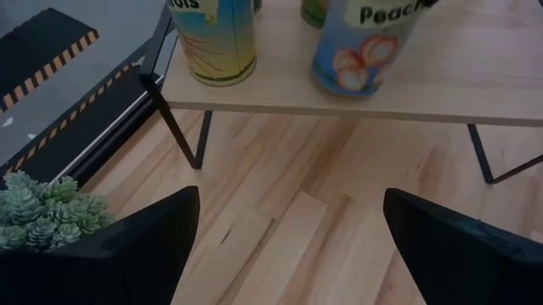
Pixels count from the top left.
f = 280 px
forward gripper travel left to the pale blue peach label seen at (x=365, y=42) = 0.119 metres
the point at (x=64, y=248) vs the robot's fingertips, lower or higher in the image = lower
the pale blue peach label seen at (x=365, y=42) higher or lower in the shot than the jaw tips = higher
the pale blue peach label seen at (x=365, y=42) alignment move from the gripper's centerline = 0.057 metres to the right and 0.064 metres up
